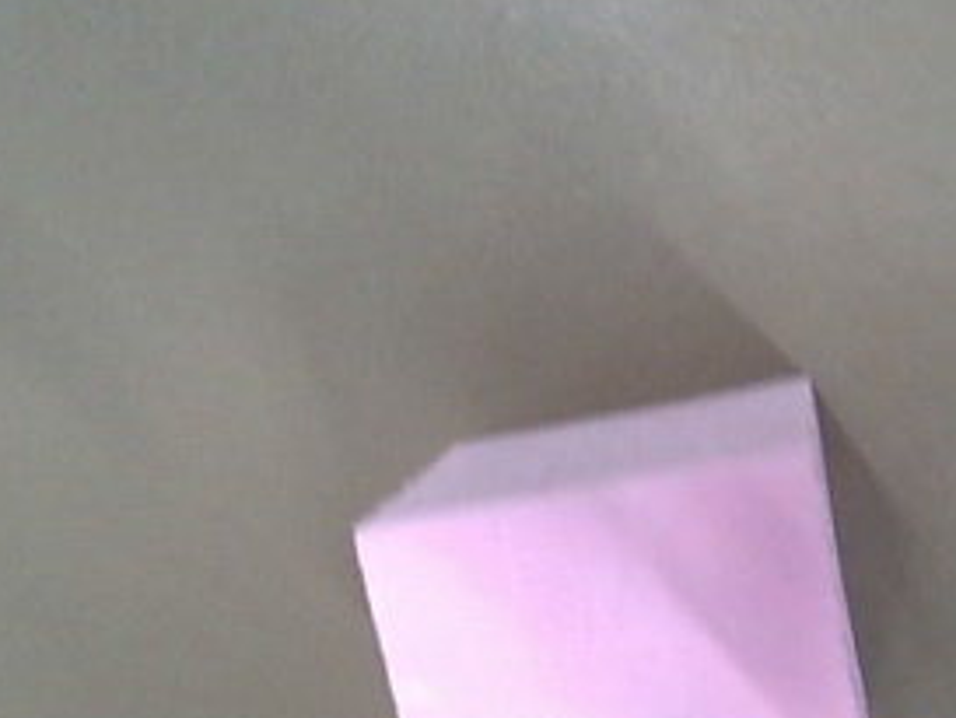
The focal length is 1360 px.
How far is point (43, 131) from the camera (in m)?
0.236
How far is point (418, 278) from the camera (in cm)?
23.6
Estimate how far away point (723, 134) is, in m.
0.227
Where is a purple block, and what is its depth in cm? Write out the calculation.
Pixel: (607, 600)
Edge pixels: (396, 701), (849, 626)
Size in pixels = √((849 − 396)² + (701 − 626)²) = 459 px
True size ≈ 6.3 cm
Distance from the camera = focal length × true size ÷ size in pixels = 1360 × 6.3 ÷ 459 = 18.7 cm
